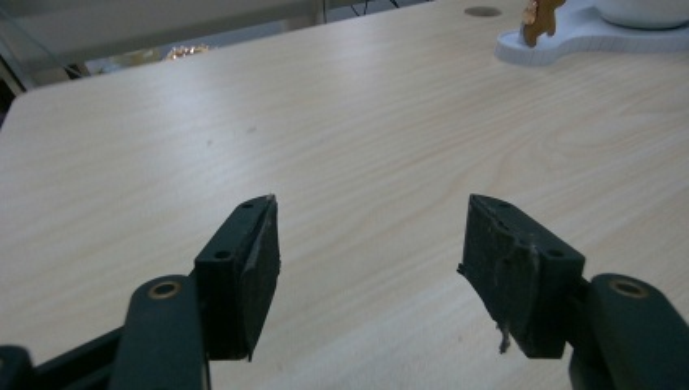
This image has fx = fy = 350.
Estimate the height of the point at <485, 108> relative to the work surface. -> 0 mm
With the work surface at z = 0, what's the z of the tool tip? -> 58 mm
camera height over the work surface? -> 140 mm
